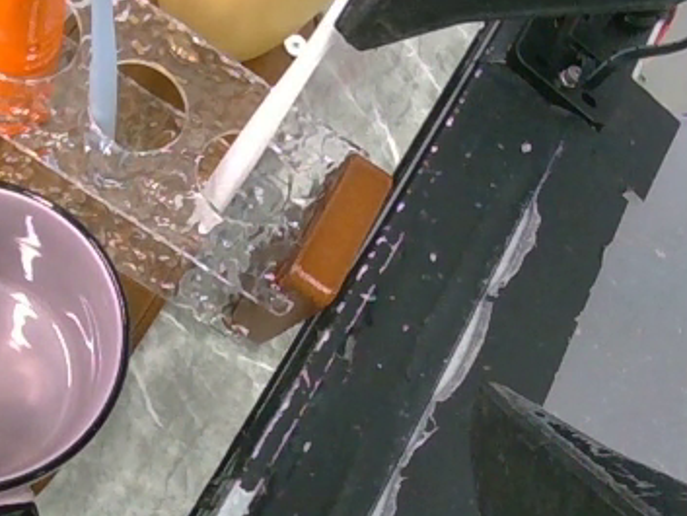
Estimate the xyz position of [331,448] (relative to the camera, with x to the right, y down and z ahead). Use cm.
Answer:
(-0.6, 8.6, 37.6)

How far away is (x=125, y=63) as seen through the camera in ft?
0.972

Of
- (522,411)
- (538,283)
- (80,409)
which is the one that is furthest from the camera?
(538,283)

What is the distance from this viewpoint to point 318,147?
31.7 centimetres

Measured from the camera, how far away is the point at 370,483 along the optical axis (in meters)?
0.377

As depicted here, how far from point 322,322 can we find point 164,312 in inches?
2.99

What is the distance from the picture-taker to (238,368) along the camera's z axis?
1.210ft

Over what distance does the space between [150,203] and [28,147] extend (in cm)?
4.5

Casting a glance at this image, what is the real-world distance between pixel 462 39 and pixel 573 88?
0.068m

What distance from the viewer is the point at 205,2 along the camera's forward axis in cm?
32.9

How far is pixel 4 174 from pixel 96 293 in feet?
0.308

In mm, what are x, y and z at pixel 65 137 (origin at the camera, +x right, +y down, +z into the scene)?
(-95, -41, 280)

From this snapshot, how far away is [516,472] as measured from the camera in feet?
0.406

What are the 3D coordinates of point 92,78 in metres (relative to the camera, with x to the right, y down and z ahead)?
(-0.081, -0.057, 0.265)

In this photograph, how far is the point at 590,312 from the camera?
0.458 meters

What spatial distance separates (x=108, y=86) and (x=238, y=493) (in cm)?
18.0

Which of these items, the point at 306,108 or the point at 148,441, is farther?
the point at 306,108

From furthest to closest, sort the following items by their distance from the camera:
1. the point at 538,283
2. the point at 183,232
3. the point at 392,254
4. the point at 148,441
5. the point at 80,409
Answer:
the point at 538,283 > the point at 392,254 > the point at 148,441 > the point at 183,232 > the point at 80,409

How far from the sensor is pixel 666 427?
45.8 cm

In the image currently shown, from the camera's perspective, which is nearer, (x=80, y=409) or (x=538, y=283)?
(x=80, y=409)

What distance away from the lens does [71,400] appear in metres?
0.280

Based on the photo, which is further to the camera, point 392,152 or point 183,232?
point 392,152

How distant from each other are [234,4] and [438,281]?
173mm
